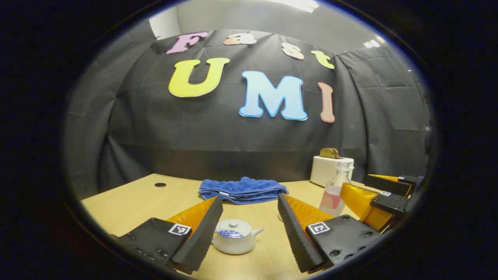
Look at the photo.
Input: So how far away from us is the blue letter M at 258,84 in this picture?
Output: 62.0 cm.
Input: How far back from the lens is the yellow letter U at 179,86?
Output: 54.7 cm.
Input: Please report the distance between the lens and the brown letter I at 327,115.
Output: 64.4 cm.
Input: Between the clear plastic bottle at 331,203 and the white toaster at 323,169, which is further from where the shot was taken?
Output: The white toaster.
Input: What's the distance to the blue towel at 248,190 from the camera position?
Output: 43.8 cm.
